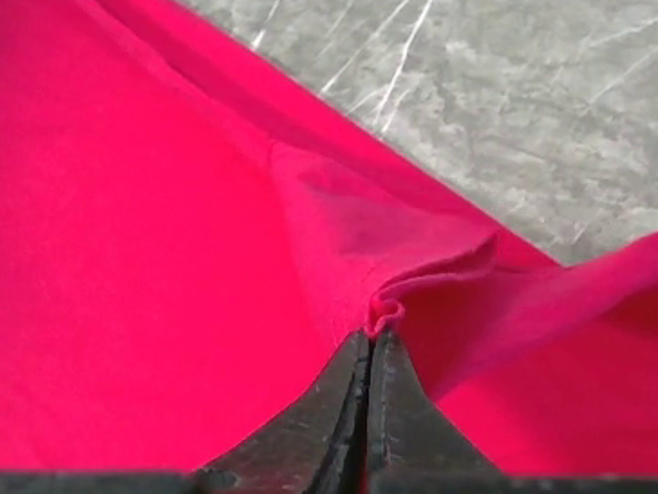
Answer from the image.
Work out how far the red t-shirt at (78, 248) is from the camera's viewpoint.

It's roughly 45 cm from the lens.

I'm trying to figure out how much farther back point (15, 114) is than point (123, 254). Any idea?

Estimated 7 cm.

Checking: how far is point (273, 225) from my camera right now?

39 cm from the camera.

